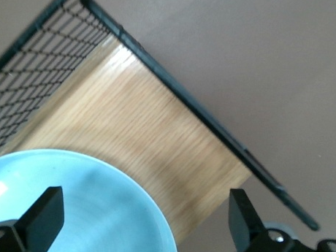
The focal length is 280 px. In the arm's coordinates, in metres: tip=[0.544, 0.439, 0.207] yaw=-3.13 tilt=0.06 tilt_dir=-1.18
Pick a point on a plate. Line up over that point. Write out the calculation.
Plate: at (104, 217)
Spot straight below the gripper: (154, 165)
Error right in the image ≈ -0.038 m
Error up in the image ≈ -0.040 m
Image right, in the arm's axes = (cos(yaw), sin(yaw)) = (cos(-3.13), sin(-3.13)) = (-1.000, -0.012)
Image up, in the arm's axes = (-sin(yaw), cos(yaw)) = (0.012, -1.000)
Move = error right × image right + error up × image up = -0.038 × (-1.000, -0.012) + (-0.040) × (0.012, -1.000) = (0.038, 0.040) m
New position = tip + move = (0.544, 0.439) + (0.038, 0.040) = (0.582, 0.479) m
Distance to move = √(0.038² + 0.040²) = 0.055 m
Already lined up (within 0.02 m)? 0.055 ≥ 0.02, so no
